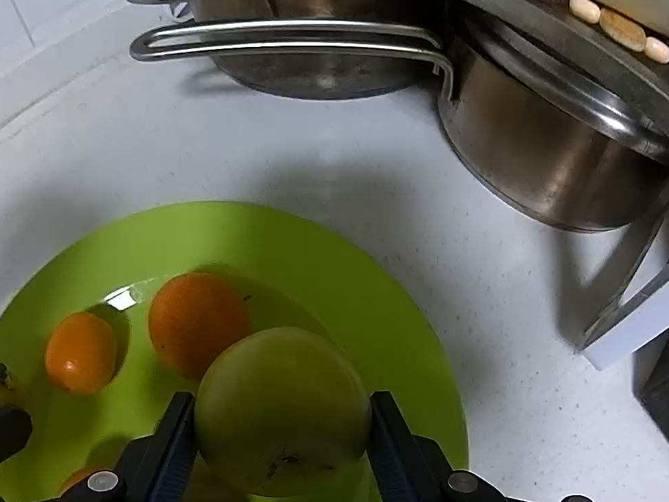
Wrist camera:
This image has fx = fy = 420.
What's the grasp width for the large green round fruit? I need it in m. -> 0.046
